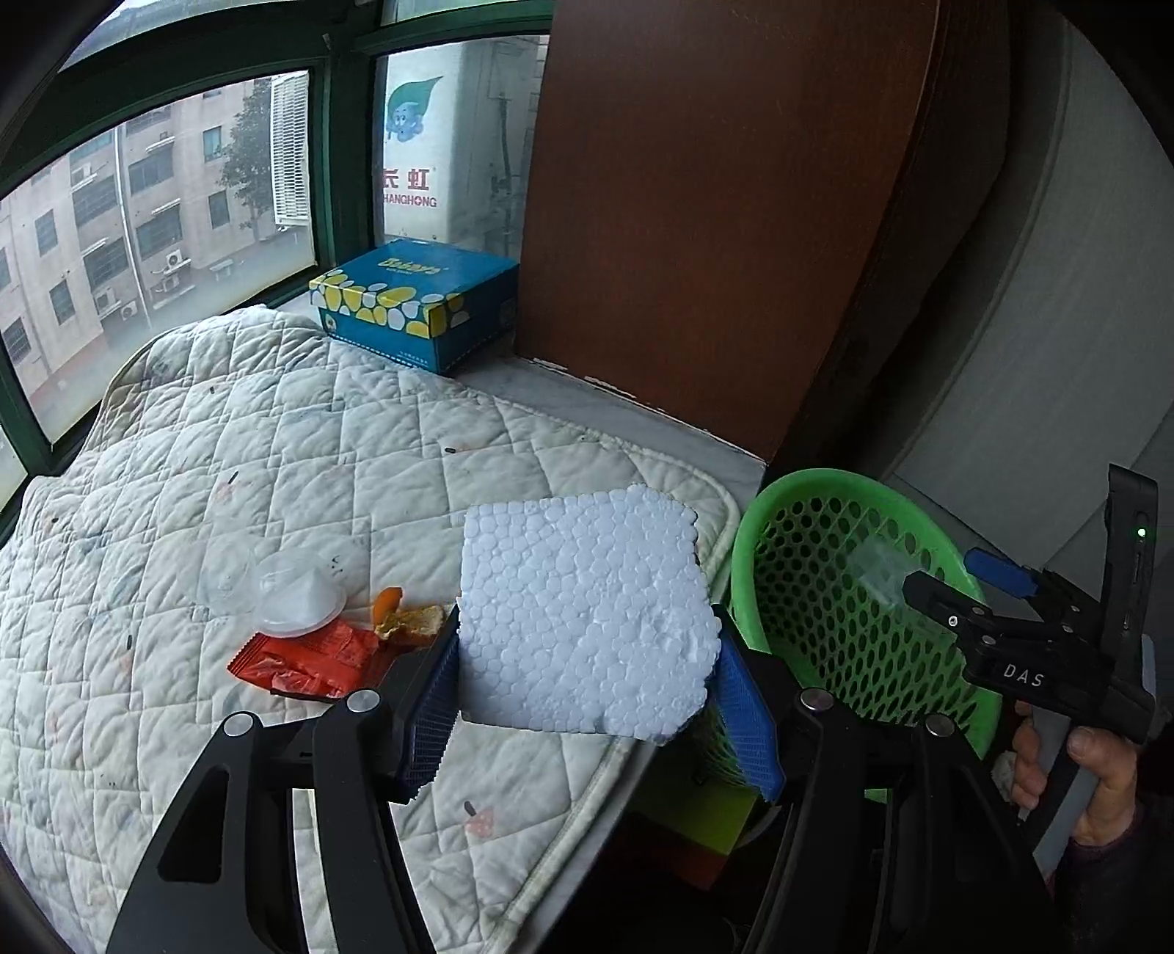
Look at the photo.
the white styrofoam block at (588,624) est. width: 6.0 cm.
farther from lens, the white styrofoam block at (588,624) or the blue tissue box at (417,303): The blue tissue box.
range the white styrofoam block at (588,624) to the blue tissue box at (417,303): 39.0 cm.
